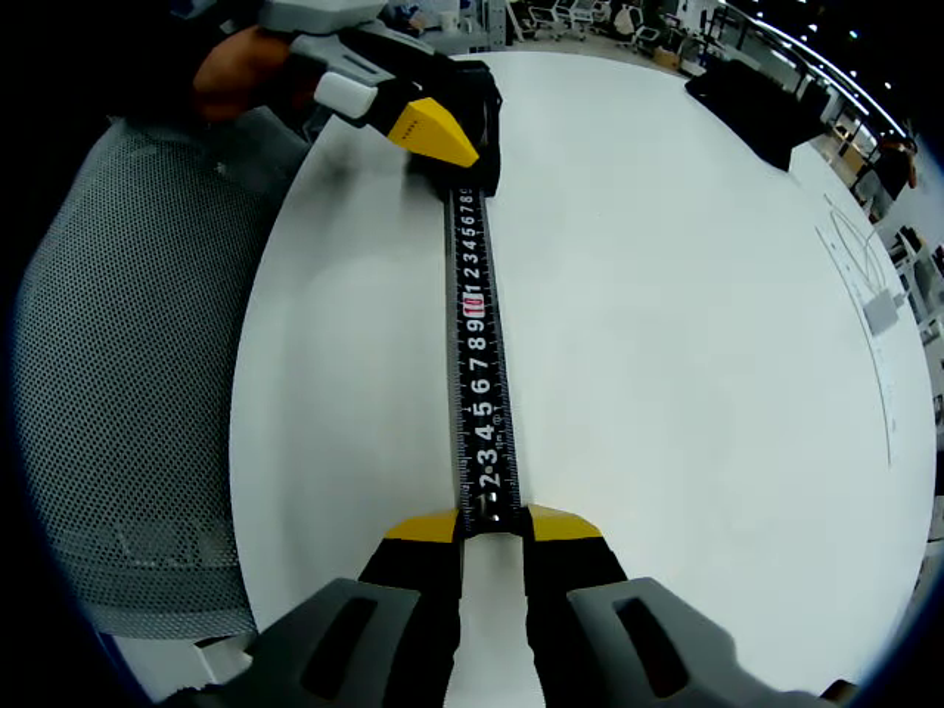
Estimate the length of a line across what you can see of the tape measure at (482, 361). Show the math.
Real span ~ 2.3 cm
Edges: (451, 364), (504, 359)
Apparent span = sqrt((504 - 451)**2 + (364 - 359)**2) = 53 px
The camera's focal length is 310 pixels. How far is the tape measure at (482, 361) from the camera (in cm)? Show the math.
Depth = focal length * real span / apparent span = 310 * 2.3 / 53 = 13.5 cm
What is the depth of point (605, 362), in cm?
14.8
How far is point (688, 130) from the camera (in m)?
0.238
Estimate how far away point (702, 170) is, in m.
0.207
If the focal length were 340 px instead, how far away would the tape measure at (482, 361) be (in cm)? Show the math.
Depth = focal length * real span / apparent span = 340 * 2.3 / 53 = 14.8 cm
